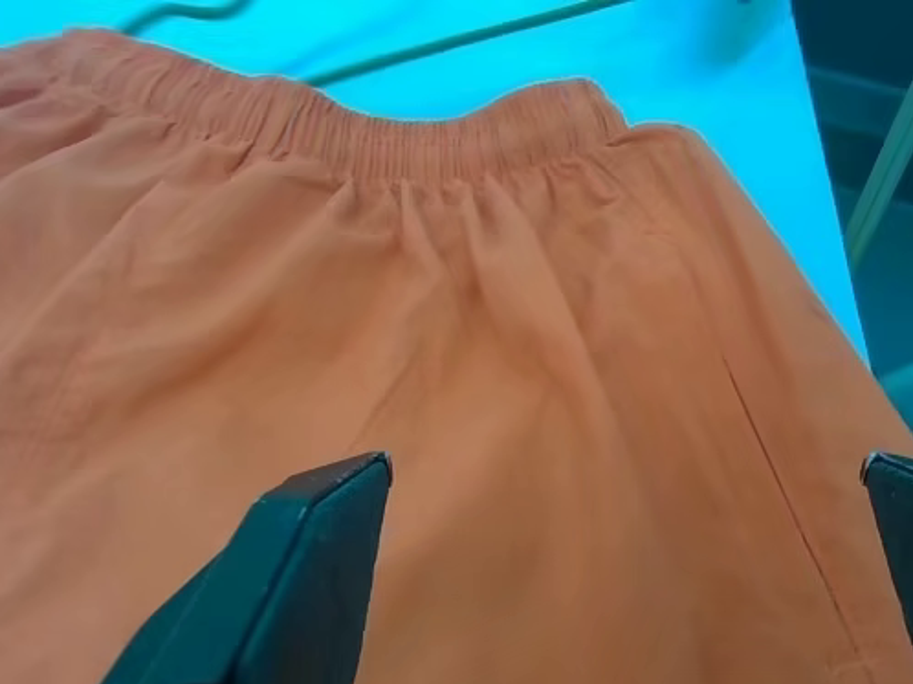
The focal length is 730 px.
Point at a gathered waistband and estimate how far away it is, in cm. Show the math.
Location: (550, 120)
Opposite edges: (87, 89), (603, 142)
Size in pixels = sqrt((603 - 87)**2 + (142 - 89)**2) = 519 px
True size ~ 19.8 cm
Depth = focal length * true size / size in pixels = 730 * 19.8 / 519 = 27.8 cm
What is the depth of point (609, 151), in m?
0.25
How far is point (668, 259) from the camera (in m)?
0.22
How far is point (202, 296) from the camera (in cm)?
22.8
